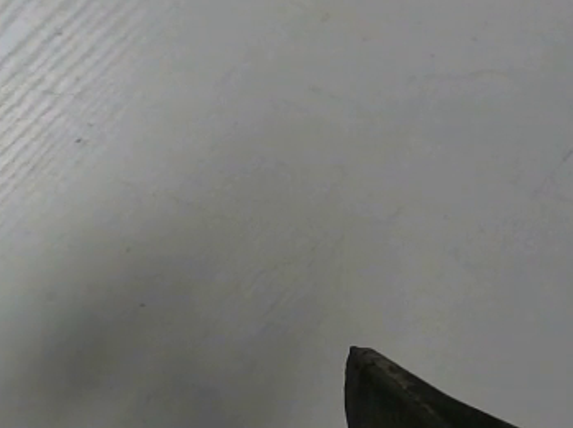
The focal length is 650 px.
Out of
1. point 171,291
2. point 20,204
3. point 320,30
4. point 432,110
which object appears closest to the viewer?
point 20,204

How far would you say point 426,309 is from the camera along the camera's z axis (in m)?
0.343

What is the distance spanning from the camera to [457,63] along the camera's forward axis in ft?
1.125

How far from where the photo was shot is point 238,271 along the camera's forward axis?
1.011 feet

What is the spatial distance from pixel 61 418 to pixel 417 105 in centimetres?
22.9

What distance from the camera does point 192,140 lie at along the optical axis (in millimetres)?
299

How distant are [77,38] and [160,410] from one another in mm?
174

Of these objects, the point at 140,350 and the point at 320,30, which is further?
the point at 320,30

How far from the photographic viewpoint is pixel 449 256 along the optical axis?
34.6 cm

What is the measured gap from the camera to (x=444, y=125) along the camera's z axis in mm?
342

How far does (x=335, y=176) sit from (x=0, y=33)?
0.165m

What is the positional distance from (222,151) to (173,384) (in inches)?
4.44

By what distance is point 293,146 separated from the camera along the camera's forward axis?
0.315 m

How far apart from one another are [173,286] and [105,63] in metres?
0.105

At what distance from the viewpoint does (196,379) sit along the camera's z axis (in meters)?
0.303

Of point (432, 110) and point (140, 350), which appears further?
point (432, 110)

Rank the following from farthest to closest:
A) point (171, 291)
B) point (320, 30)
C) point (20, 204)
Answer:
point (320, 30) > point (171, 291) > point (20, 204)

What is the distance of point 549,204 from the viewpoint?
1.197 ft

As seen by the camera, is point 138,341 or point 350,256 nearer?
point 138,341

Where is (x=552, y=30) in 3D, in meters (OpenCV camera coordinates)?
(0.132, -0.091, 0.360)

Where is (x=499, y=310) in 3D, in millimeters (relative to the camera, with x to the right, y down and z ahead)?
(112, 52, 358)

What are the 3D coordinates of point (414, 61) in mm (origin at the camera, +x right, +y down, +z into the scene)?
(60, -73, 335)

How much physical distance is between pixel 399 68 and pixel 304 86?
0.050 m
